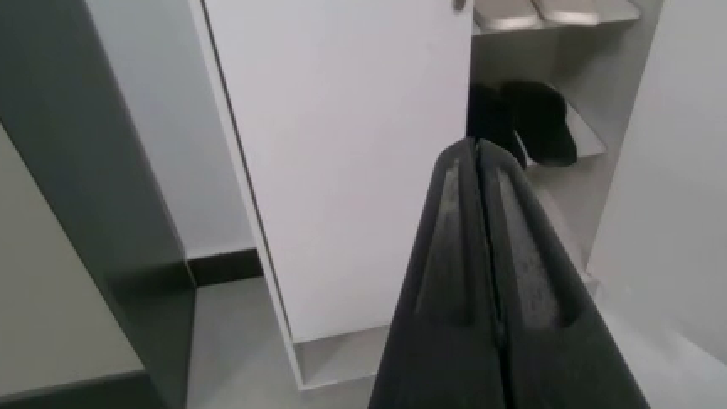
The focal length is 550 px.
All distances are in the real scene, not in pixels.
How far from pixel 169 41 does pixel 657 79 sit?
0.569 meters

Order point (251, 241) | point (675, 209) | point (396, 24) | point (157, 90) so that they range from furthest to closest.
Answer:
1. point (251, 241)
2. point (157, 90)
3. point (675, 209)
4. point (396, 24)

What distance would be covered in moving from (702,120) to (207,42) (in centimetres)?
47.3

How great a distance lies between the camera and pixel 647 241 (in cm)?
63.2

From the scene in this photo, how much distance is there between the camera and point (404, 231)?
618mm

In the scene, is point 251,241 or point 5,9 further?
point 251,241

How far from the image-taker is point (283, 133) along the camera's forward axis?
514 millimetres

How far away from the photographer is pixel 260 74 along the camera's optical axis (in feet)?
1.554

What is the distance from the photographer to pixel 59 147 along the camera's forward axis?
0.548 meters

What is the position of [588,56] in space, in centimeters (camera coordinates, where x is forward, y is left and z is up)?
(67.7, -29.3, 19.4)

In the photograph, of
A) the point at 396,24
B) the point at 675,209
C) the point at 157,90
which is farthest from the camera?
the point at 157,90

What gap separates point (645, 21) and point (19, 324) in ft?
2.395

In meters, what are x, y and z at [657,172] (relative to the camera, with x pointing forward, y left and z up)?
(0.583, -0.333, 0.036)

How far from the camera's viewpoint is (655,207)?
60.4cm

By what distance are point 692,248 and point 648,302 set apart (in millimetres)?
117

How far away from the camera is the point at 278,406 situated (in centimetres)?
77.9

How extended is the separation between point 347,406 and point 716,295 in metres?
0.494

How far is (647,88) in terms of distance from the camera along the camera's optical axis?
55.3 cm

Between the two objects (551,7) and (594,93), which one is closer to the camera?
(551,7)

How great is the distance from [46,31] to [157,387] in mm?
431

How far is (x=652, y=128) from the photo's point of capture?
56.6cm

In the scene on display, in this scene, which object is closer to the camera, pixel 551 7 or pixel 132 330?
pixel 551 7

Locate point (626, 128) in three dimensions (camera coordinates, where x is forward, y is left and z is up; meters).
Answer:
(0.610, -0.311, 0.089)
